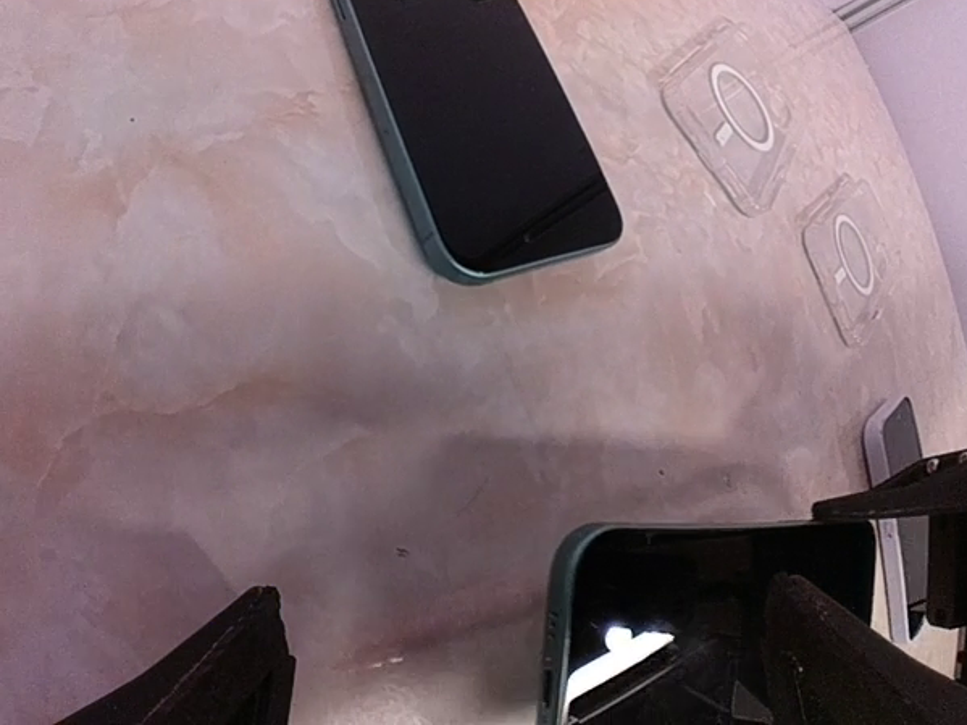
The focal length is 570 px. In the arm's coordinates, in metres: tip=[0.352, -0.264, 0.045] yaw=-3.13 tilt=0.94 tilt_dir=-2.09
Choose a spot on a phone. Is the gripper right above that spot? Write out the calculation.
Phone: pixel (501, 180)
Spot straight below the gripper: (432, 596)
Offset right in the image ≈ 0.011 m
Offset up in the image ≈ 0.109 m
Image right, in the arm's axes = (cos(yaw), sin(yaw)) = (cos(-3.13), sin(-3.13)) = (-1.000, -0.012)
Image up, in the arm's axes = (-sin(yaw), cos(yaw)) = (0.012, -1.000)
Move = offset right × image right + offset up × image up = 0.011 × (-1.000, -0.012) + 0.109 × (0.012, -1.000) = (-0.010, -0.109) m
Target = tip + move = (0.352, -0.264) + (-0.010, -0.109) = (0.342, -0.373) m
Length of the move = √((-0.010)² + (-0.109)²) = 0.109 m
Lined up (within 0.02 m)? 0.109 ≥ 0.02, so no
